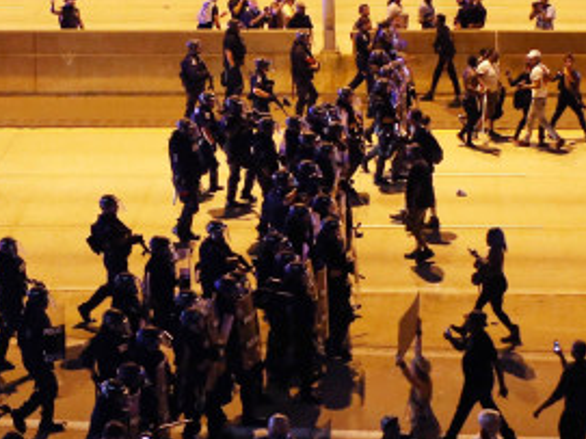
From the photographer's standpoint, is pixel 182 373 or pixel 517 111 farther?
pixel 517 111

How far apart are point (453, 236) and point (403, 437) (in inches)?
380

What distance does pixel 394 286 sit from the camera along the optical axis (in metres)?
21.9

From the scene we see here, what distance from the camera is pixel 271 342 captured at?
1781cm

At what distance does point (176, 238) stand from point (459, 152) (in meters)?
6.24

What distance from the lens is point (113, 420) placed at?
14573 mm

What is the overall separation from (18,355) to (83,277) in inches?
108

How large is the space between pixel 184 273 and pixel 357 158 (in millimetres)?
6693

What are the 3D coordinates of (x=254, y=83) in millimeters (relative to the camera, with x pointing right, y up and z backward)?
(-568, 1967, -26784)

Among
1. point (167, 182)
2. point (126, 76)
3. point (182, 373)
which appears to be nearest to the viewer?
point (182, 373)

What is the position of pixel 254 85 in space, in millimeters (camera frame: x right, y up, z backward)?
(-568, 1936, -26782)

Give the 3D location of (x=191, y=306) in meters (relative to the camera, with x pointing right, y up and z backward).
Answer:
(-0.90, -0.77, -16.32)

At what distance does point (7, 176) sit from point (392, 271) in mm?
7139

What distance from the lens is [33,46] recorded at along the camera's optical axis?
104 feet

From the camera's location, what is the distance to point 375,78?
87.1 ft

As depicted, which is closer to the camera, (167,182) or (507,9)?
(167,182)

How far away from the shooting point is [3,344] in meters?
18.7

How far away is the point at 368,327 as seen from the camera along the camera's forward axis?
67.7 ft

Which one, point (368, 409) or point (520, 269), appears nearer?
point (368, 409)

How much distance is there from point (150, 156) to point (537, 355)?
10.0 meters

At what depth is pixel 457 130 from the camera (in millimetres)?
29518

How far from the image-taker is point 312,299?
17551 mm

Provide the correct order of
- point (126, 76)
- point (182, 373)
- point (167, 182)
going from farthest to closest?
point (126, 76) > point (167, 182) > point (182, 373)
